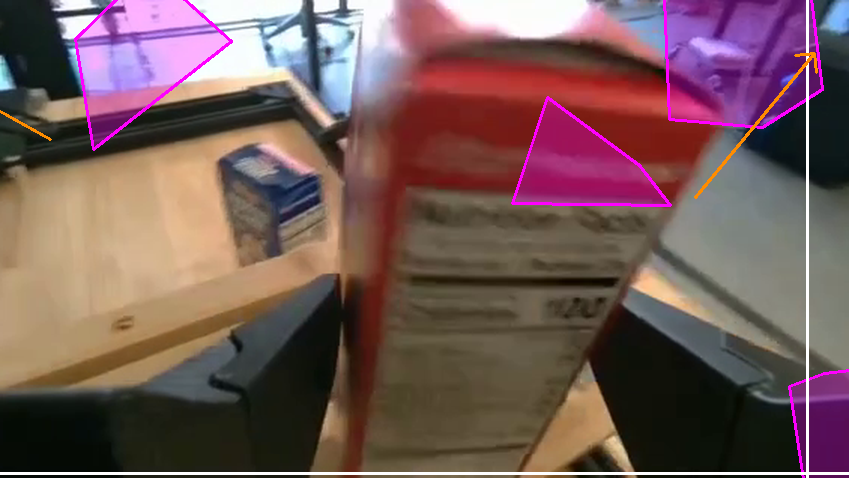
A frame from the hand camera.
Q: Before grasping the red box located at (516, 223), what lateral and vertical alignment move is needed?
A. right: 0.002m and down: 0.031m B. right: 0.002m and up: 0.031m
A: B
